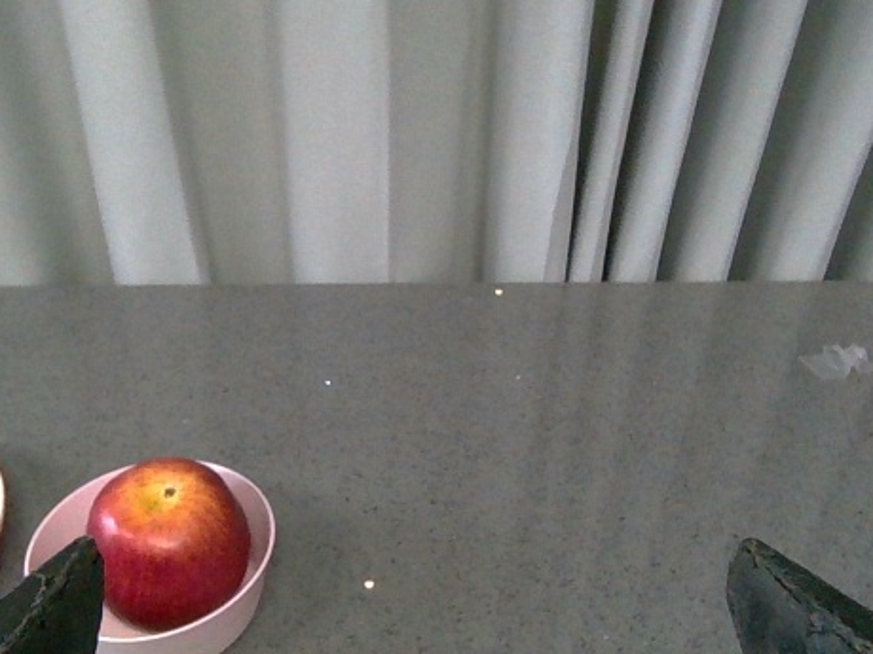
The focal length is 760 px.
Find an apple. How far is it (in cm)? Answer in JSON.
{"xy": [166, 522], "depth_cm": 34.0}
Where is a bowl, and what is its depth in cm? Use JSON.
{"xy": [131, 651], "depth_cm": 33.9}
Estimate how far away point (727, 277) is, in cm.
71.8
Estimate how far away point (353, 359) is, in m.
0.599
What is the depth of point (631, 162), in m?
0.639
